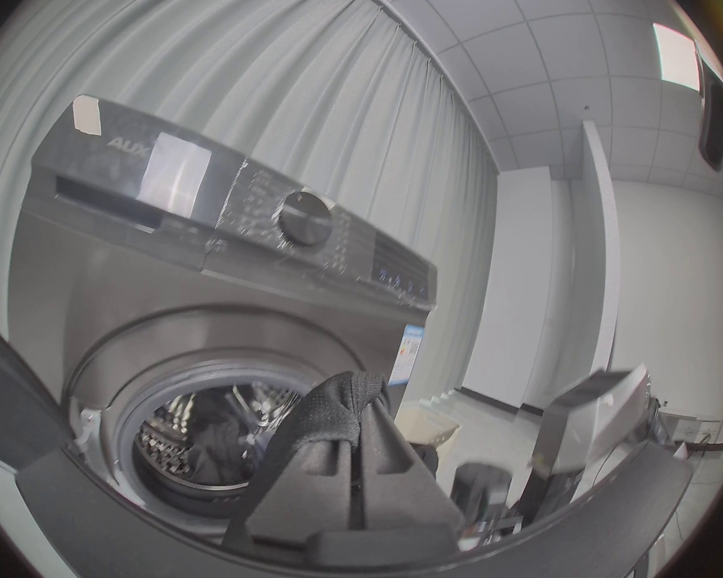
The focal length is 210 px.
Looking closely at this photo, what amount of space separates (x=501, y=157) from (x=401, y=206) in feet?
7.683

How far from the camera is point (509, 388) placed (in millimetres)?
1892

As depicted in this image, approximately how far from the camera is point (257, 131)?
0.580 m

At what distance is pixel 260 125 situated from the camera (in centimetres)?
58.2

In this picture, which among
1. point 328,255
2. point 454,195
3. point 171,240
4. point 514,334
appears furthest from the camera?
point 514,334

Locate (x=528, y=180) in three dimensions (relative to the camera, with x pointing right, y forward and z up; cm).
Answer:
(220.9, 215.3, 138.7)

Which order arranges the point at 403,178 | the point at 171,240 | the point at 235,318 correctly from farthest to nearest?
1. the point at 403,178
2. the point at 235,318
3. the point at 171,240

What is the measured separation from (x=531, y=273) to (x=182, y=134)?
2.777 metres

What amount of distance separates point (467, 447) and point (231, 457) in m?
1.374

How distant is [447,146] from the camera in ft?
4.724

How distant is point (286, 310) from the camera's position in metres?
0.217

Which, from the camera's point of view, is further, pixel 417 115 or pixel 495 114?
pixel 495 114

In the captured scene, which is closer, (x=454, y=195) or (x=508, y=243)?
(x=454, y=195)

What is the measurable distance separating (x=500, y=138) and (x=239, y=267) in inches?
120.43

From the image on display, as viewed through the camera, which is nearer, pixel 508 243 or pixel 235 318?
pixel 235 318

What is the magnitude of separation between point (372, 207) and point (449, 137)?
1.226 m

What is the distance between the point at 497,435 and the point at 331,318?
189.6cm

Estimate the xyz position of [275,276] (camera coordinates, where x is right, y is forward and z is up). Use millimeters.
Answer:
(-86, 203, 12)

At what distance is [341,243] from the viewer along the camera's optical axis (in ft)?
0.814

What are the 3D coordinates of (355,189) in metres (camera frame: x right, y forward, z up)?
(-0.025, 0.897, 0.447)

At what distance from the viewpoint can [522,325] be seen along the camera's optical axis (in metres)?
1.953

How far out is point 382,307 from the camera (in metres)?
0.308

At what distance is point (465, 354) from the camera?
213.8 cm
